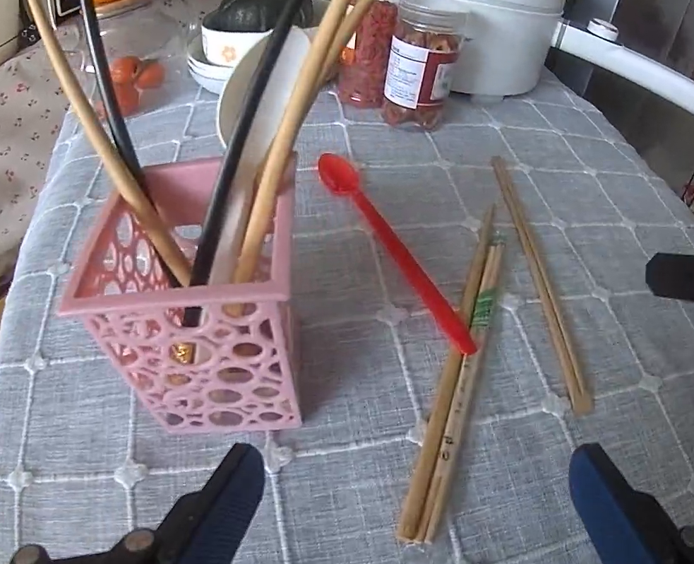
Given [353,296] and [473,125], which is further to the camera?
[473,125]

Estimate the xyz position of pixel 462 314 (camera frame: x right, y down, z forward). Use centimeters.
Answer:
(6.2, 1.7, 22.9)

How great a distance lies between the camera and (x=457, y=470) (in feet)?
0.57

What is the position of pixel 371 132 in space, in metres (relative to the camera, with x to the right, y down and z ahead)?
(0.017, -0.128, 0.358)

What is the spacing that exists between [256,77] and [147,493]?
6.81 inches

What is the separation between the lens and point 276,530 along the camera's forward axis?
0.16 meters

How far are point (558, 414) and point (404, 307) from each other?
101 mm

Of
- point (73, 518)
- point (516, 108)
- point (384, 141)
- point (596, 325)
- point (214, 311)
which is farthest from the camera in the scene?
point (516, 108)

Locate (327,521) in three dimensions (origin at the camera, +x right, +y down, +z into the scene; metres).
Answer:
(-0.011, 0.098, 0.161)

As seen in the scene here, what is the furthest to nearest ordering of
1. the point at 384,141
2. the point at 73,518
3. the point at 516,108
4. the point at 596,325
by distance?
the point at 516,108 → the point at 384,141 → the point at 596,325 → the point at 73,518

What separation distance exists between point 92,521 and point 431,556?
15.4 cm

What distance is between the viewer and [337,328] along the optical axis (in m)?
0.23

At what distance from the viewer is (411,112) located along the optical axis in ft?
1.15

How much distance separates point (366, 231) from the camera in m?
0.27

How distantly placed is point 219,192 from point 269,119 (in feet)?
0.10

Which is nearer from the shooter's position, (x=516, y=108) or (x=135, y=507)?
(x=135, y=507)

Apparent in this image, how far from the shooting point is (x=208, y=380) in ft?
0.51

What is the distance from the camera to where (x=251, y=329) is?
5.22 inches

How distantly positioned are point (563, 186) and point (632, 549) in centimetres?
32.6

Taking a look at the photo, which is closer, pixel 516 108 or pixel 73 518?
pixel 73 518

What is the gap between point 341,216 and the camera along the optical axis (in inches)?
11.15

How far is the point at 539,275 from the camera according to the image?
255 mm

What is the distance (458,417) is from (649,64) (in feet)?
1.39
